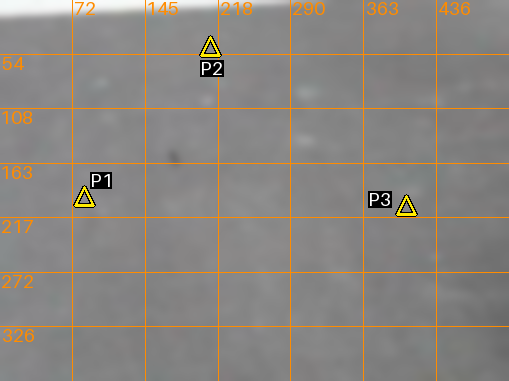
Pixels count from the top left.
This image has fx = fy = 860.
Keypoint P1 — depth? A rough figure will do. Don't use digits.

forty-four centimetres

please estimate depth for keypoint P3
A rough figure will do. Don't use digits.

forty-three centimetres

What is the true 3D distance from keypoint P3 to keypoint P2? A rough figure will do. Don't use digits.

twenty-six centimetres

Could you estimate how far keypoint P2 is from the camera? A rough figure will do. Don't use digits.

sixty-four centimetres

